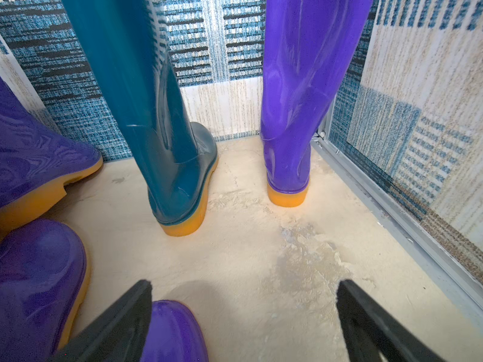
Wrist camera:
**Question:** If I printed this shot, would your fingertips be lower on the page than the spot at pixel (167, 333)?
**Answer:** No.

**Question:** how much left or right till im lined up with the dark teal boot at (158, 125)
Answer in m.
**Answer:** 0.079 metres to the left, more or less.

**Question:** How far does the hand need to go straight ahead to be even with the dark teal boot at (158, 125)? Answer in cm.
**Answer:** It's 12.2 centimetres.

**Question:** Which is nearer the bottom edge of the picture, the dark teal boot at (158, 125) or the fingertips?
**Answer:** The fingertips are closer to the bottom edge than the dark teal boot at (158, 125).

